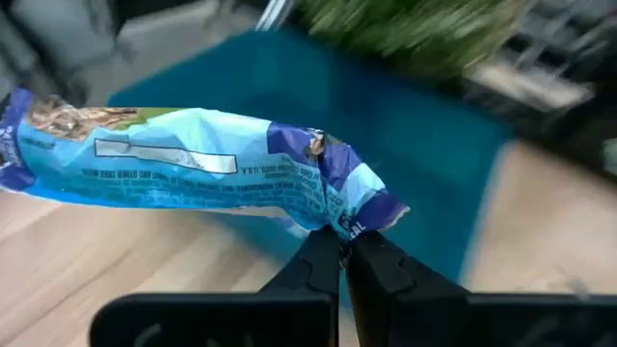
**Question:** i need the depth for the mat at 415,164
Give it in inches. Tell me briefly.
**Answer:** The mat at 415,164 sits about 11.6 inches away.

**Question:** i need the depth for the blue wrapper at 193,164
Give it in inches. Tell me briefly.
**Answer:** The blue wrapper at 193,164 sits about 3.8 inches away.

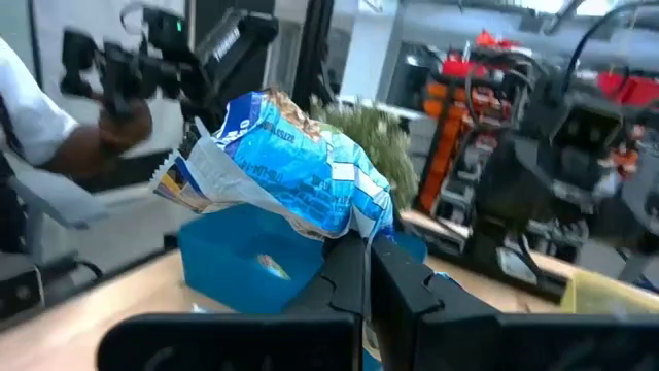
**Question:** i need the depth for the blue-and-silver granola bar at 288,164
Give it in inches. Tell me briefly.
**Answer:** The blue-and-silver granola bar at 288,164 sits about 3.8 inches away.

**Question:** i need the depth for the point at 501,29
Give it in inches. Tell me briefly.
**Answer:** The point at 501,29 sits about 156.7 inches away.

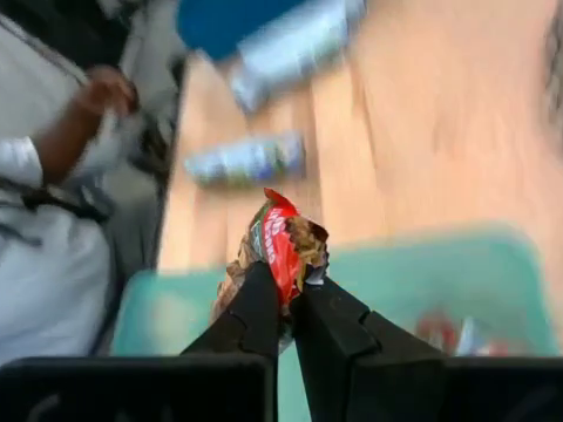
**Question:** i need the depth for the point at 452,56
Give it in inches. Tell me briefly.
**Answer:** The point at 452,56 sits about 11.6 inches away.

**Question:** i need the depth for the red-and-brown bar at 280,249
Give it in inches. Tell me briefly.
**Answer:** The red-and-brown bar at 280,249 sits about 3.9 inches away.

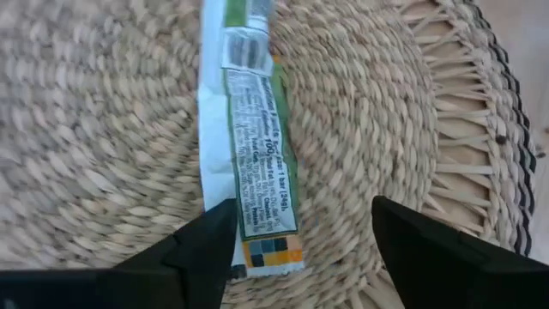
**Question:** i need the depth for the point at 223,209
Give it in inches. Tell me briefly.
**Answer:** The point at 223,209 sits about 3.7 inches away.

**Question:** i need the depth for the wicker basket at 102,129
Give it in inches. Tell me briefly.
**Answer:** The wicker basket at 102,129 sits about 5.1 inches away.

